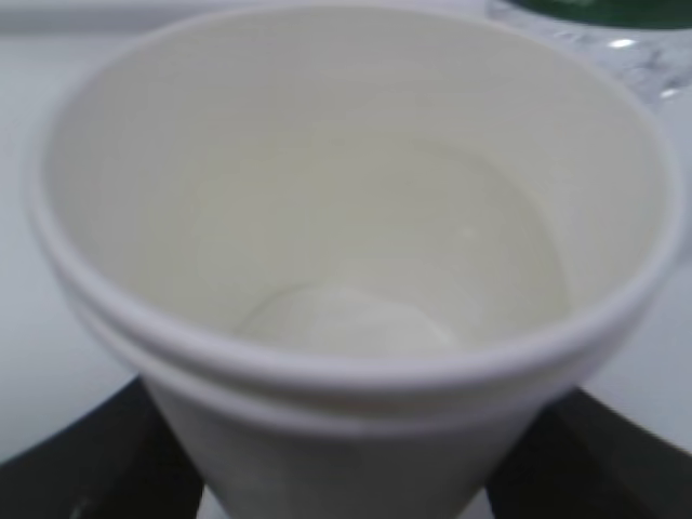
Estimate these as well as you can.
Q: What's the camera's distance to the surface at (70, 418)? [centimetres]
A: I'd say 14.8 centimetres.
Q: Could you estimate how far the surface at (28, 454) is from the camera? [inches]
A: Maybe 2.7 inches.
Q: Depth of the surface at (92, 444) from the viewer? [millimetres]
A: It's roughly 71 millimetres from the lens.
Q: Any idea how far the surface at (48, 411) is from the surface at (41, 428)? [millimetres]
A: Close to 5 millimetres.
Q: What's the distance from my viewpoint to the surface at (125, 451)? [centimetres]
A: Close to 7.0 centimetres.
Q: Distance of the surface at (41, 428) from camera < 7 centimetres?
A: No
